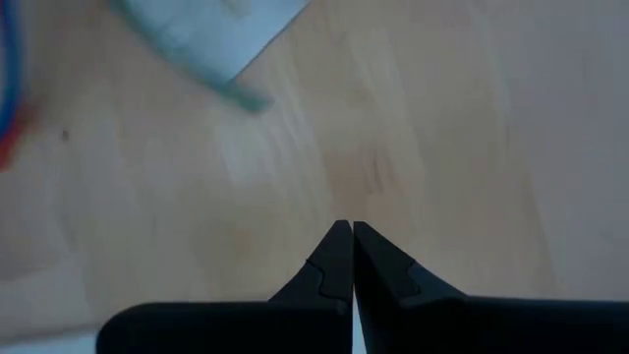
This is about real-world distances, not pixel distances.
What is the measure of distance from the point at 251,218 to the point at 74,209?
0.290 ft

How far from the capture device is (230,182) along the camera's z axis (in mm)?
151

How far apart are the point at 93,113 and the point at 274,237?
10.6 centimetres

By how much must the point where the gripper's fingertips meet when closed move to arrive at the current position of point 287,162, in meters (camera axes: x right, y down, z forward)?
(-0.023, -0.026, 0.040)

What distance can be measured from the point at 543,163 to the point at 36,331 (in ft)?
0.845

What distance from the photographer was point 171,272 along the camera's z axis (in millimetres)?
154

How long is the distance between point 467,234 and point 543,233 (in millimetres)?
34

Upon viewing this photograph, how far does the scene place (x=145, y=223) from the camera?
0.154 metres

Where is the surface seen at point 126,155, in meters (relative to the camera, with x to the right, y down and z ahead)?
(-0.091, -0.011, 0.153)

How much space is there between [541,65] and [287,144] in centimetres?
12.1

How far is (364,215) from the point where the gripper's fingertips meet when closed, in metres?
0.041

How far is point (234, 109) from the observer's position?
150 millimetres

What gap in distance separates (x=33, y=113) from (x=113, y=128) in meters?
0.041

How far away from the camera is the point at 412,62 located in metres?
0.146

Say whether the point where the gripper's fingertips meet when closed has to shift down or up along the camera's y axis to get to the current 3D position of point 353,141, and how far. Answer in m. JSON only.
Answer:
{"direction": "up", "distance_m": 0.036}

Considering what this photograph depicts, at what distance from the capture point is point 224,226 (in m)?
0.152

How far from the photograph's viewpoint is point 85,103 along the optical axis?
0.153 meters

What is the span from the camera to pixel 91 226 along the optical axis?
0.509ft

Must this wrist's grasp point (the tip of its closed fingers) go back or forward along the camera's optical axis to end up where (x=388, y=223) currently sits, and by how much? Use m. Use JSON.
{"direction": "forward", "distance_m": 0.039}

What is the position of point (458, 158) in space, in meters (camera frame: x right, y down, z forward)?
(0.066, -0.009, 0.146)

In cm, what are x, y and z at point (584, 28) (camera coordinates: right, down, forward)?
(12.1, -6.7, 14.2)

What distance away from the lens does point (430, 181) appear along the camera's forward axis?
0.146 m
